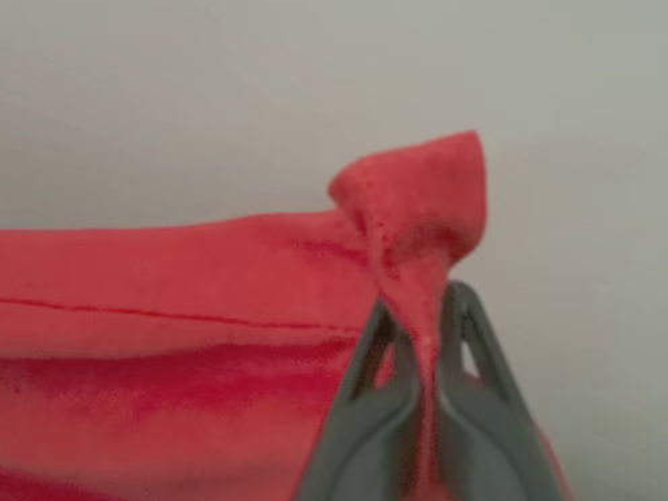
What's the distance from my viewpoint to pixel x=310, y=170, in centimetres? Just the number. 29.2
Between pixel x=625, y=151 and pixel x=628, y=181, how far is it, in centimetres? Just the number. 1.3
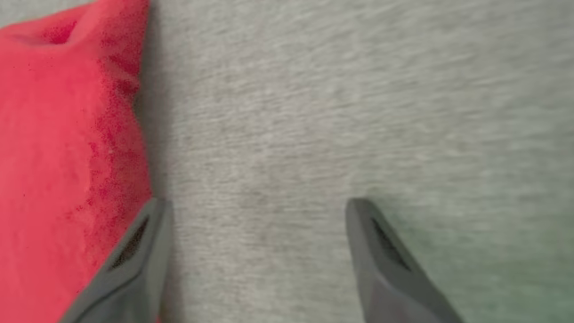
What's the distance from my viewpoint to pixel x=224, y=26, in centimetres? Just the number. 12.9
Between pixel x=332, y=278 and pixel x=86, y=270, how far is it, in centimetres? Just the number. 7.3
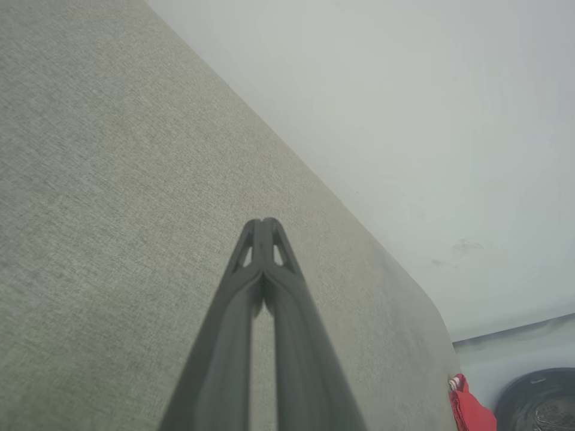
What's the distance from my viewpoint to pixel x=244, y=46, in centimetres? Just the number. 54.6
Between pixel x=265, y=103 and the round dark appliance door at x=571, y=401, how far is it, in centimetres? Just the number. 131.3
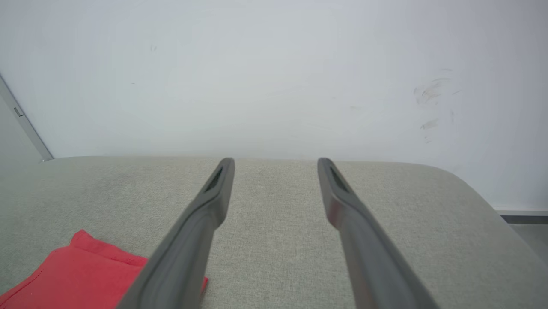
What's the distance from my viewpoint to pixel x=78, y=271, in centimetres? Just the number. 24.8
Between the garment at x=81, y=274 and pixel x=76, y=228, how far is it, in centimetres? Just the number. 11.2
